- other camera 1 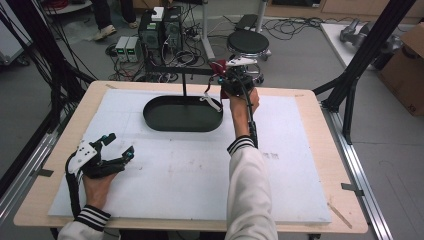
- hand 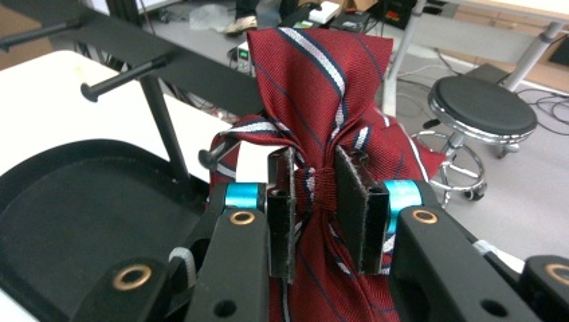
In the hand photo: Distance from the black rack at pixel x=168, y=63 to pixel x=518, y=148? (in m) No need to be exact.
roughly 1.74 metres
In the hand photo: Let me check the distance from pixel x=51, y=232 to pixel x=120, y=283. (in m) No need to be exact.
roughly 0.29 metres
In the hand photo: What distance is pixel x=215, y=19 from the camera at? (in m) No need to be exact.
roughly 2.23 metres
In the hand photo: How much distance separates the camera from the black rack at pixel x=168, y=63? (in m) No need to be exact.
roughly 0.15 metres
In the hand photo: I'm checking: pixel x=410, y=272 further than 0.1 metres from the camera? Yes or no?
no
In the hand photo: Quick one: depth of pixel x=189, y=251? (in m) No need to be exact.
roughly 0.06 metres
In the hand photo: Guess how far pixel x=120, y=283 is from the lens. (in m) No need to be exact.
roughly 0.05 metres
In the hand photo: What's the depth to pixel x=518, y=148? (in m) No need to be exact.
roughly 1.40 metres
